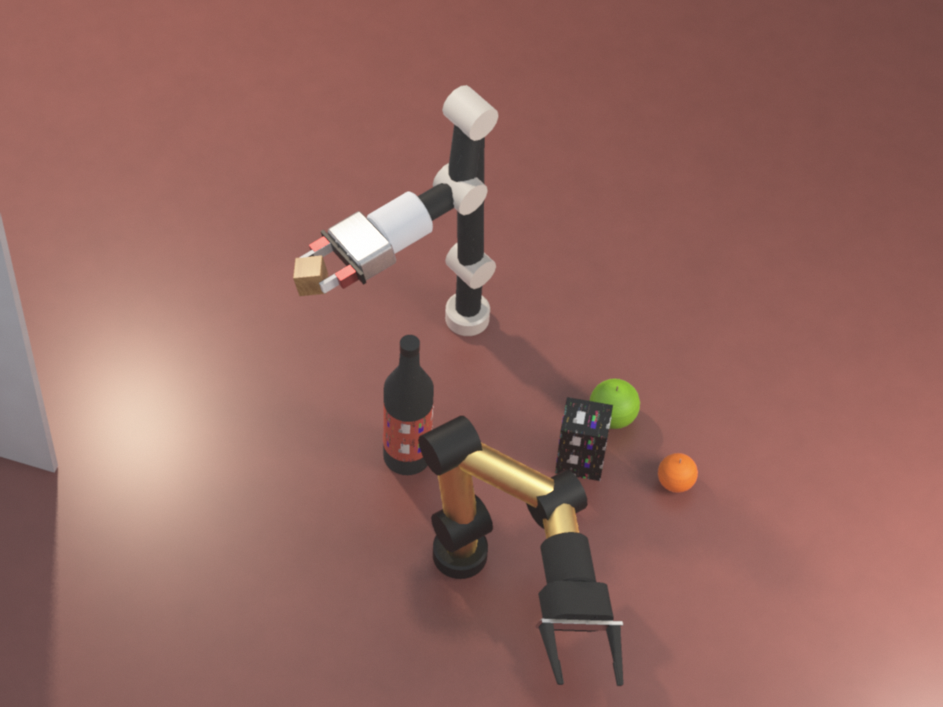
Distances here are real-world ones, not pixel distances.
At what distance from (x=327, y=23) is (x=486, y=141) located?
1.341 ft

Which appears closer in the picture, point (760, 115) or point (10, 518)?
point (10, 518)

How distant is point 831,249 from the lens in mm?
3534

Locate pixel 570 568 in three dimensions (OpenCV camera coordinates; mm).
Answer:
(142, 307, 2929)

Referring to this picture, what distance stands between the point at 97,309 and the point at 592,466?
86.7 centimetres

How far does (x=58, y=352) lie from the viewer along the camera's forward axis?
3.343 metres

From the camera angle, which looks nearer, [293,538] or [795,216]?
[293,538]

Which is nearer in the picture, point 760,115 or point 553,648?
point 553,648

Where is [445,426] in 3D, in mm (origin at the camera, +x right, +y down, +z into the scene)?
(-37, 104, 2948)

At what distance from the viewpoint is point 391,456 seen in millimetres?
3199

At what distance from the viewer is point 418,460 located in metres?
3.203

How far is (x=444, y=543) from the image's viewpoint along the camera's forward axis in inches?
120.74

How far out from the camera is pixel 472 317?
3374 mm

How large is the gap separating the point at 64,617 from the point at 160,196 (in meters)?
0.828

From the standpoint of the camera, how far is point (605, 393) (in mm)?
3250

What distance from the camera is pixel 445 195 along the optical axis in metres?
3.020

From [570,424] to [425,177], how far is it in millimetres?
655
